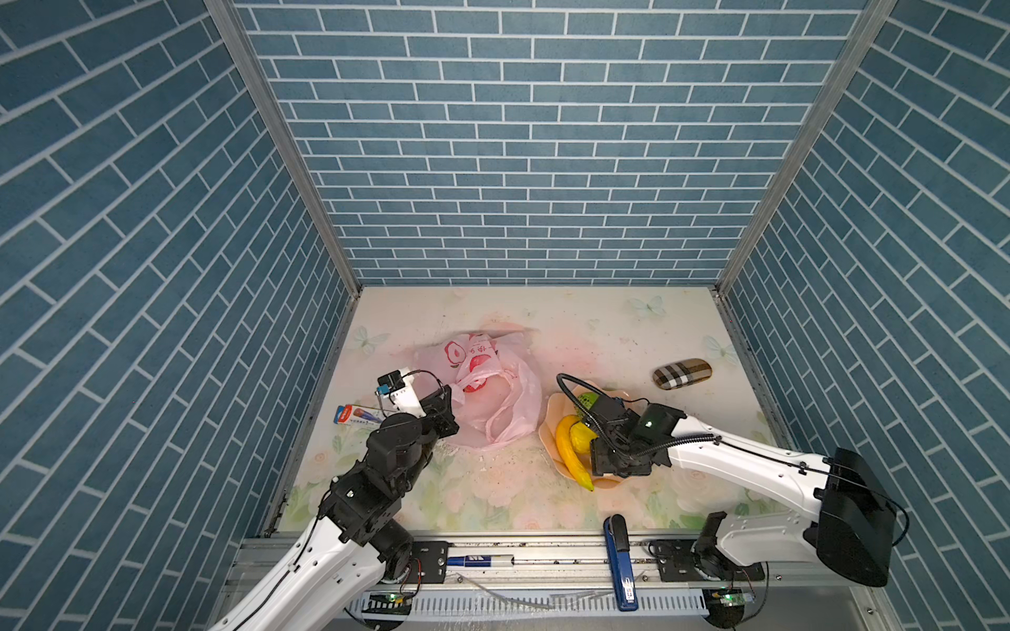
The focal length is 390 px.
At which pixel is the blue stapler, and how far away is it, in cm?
(616, 525), 76.4 cm
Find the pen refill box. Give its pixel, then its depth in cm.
(343, 413), 94.2 cm
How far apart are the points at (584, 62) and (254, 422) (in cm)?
100.2
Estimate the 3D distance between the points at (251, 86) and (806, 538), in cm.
122.1
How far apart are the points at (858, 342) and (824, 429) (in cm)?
21.8
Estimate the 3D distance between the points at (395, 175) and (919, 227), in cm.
106.3
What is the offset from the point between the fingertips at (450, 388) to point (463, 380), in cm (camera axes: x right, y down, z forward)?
0.7, 0.3, 11.7
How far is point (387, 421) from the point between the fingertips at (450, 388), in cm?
20.4
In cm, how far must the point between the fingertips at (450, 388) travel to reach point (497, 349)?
21.5
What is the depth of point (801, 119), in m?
0.89
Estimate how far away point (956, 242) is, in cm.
59.4
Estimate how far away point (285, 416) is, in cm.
91.4
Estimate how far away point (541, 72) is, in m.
0.80
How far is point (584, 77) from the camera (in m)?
0.81
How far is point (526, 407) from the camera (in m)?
0.85
